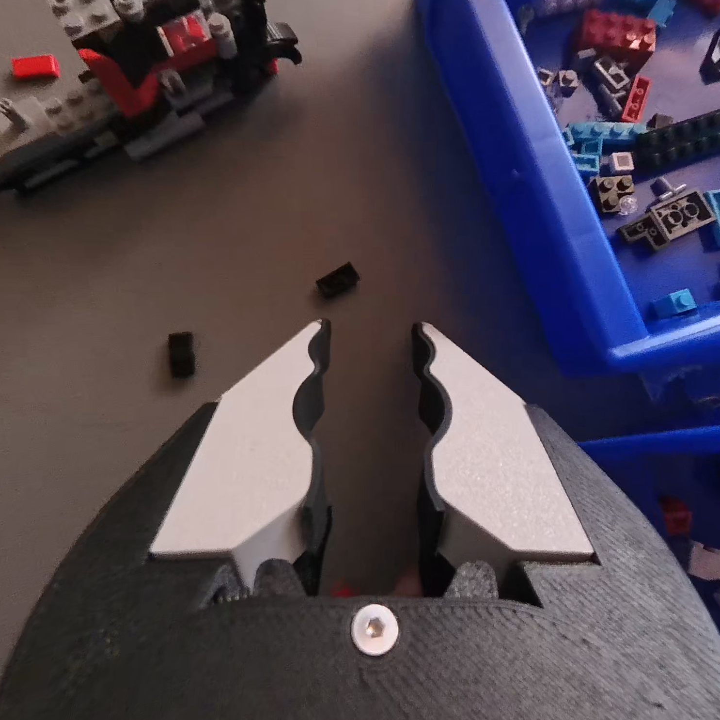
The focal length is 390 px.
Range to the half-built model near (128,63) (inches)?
~5.0in
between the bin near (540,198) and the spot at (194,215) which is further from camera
the spot at (194,215)
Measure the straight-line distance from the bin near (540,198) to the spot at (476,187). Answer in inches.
~2.5in
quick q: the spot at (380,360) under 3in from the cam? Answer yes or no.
no
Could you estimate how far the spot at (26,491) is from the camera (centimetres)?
~14.5cm
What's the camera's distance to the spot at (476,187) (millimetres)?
~167mm
